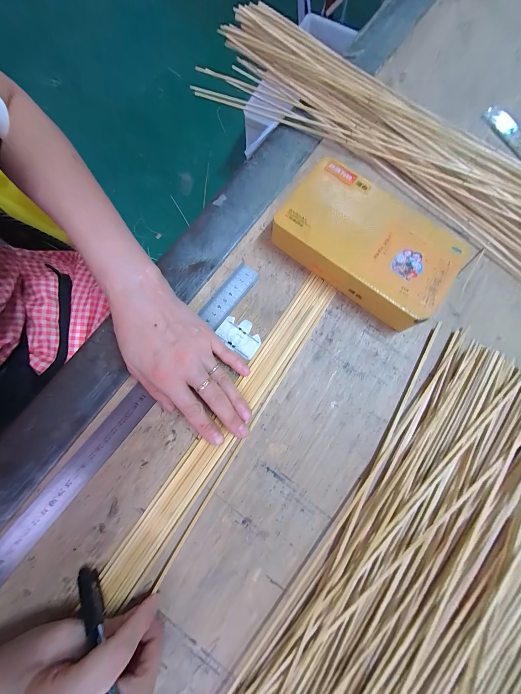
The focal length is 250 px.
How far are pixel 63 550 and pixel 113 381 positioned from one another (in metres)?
0.154

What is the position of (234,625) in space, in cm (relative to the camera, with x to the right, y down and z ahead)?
(-2.3, 24.3, 21.6)

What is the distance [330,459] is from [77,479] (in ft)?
0.797

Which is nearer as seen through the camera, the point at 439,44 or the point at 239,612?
the point at 239,612

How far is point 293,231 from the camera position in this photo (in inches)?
9.91

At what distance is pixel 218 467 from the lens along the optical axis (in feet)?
0.791

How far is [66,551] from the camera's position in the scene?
0.223 metres

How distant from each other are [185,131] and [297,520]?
1499mm

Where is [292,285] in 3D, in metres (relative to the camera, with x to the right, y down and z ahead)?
(0.037, -0.070, 0.282)

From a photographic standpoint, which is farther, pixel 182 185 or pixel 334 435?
pixel 182 185

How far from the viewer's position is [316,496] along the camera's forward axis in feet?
0.784

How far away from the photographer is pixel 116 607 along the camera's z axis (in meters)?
0.210

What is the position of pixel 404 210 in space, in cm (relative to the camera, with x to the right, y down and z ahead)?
(15.2, -14.4, 26.2)

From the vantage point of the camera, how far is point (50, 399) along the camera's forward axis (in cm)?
24.7

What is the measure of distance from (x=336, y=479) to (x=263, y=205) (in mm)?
311

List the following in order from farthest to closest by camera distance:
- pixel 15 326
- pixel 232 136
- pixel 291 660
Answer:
pixel 232 136 → pixel 15 326 → pixel 291 660

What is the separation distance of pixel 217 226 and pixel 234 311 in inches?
4.22

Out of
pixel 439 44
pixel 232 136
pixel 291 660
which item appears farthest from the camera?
pixel 232 136

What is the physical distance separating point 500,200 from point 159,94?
64.30 inches

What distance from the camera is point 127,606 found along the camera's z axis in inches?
8.33

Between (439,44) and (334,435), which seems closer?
(334,435)

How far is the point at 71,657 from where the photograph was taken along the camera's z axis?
0.572 ft

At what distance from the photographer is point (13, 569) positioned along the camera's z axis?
0.717 feet
